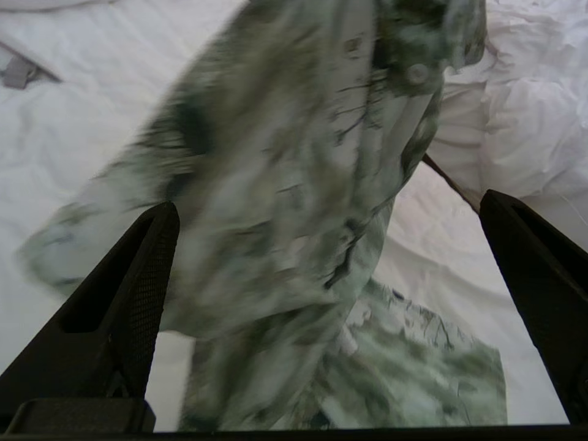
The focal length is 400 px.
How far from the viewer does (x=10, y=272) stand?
0.432 meters

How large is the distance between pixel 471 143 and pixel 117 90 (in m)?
0.963

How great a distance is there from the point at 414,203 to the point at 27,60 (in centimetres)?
65.4

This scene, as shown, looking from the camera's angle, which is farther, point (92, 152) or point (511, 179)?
point (511, 179)

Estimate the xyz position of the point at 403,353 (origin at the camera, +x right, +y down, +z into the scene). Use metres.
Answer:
(0.133, 0.161, 0.478)

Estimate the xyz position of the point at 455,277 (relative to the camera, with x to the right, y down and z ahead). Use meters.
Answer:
(0.231, 0.081, 0.565)

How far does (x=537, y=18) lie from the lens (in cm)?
103.5

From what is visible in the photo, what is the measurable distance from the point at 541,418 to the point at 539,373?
55 mm

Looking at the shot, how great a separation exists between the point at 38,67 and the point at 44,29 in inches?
4.52

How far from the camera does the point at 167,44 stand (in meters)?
0.744

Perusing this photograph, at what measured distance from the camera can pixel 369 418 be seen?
1.375 feet

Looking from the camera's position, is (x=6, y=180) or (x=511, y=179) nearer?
(x=6, y=180)

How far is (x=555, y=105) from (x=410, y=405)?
864mm

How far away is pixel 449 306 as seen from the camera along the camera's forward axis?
0.532 metres

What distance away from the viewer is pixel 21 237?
458 millimetres

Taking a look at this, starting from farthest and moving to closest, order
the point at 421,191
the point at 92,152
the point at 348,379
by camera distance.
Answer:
the point at 421,191, the point at 92,152, the point at 348,379

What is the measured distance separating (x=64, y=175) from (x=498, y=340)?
0.606 meters

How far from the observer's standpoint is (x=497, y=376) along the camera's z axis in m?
0.480

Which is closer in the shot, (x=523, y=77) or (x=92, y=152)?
(x=92, y=152)

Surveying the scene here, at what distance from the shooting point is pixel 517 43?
1025 mm

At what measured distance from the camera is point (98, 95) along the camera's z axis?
62.3 cm

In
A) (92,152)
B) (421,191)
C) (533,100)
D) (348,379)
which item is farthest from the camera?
(533,100)

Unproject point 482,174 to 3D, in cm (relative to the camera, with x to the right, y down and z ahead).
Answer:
(52.4, -12.6, 109.8)
